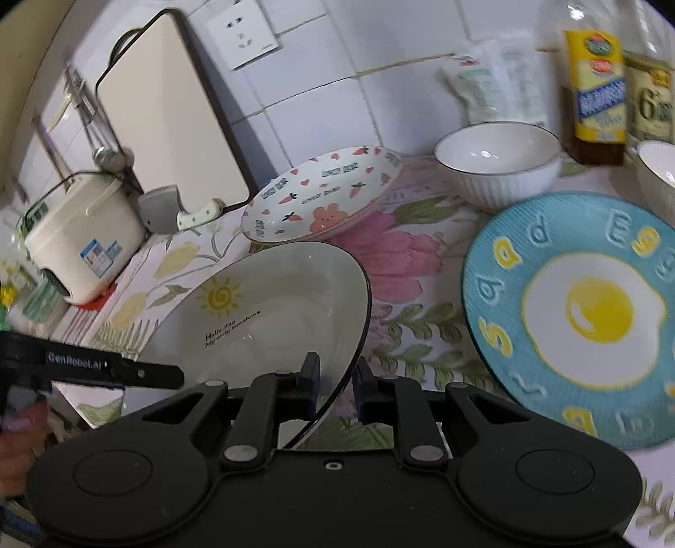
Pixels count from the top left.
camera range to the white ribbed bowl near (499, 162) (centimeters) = 26.0
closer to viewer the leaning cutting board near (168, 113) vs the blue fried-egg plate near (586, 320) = blue fried-egg plate
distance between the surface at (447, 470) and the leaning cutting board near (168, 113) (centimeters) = 55.6
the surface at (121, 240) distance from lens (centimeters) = 53.4
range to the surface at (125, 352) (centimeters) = 34.1
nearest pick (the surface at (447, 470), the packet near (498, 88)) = surface at (447, 470)
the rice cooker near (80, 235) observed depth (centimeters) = 44.6
